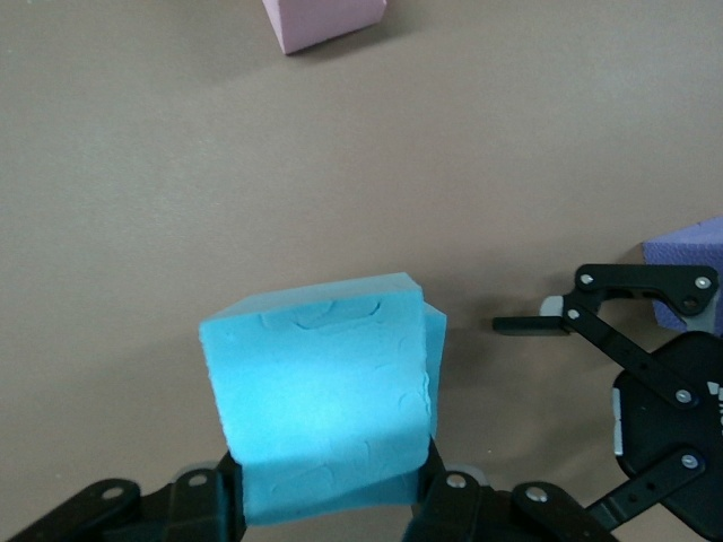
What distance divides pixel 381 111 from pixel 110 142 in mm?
151

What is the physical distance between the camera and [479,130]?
0.264m

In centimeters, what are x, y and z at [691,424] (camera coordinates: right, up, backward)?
(13.2, -6.0, -17.6)

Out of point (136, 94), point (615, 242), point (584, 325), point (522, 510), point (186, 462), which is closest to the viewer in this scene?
point (522, 510)

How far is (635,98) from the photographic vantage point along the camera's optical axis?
0.276m

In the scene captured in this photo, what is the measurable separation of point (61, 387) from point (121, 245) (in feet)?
0.286

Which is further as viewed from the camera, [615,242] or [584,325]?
[615,242]

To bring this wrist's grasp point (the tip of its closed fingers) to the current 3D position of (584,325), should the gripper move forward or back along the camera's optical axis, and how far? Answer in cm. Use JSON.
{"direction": "forward", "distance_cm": 4.3}

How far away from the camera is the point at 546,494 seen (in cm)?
10.6

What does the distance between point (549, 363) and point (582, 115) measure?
0.521 feet

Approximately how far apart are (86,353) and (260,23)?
208mm

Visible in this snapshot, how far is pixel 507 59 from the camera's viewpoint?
0.262 metres

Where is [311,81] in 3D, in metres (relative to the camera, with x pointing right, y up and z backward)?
(-0.030, 0.110, -0.247)

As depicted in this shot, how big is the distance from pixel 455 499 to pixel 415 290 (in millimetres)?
52

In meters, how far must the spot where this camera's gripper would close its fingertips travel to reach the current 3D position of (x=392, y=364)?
0.062

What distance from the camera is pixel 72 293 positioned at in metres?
0.239

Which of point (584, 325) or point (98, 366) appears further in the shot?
point (98, 366)

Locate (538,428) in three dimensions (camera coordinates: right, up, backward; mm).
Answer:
(115, -101, -288)

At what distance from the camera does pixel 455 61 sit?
258mm

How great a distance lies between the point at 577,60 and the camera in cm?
26.8

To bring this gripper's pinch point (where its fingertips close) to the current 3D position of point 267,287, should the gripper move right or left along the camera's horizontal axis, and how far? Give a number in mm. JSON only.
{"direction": "left", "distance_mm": 46}

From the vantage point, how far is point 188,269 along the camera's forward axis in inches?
9.73

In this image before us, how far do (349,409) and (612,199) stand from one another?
0.246 metres

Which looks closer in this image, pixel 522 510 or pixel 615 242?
pixel 522 510

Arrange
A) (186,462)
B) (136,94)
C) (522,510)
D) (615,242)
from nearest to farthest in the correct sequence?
1. (522,510)
2. (136,94)
3. (186,462)
4. (615,242)

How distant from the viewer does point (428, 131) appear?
0.259 meters

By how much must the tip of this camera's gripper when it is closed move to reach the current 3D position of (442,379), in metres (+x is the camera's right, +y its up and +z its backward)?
(0.059, -0.003, -0.111)
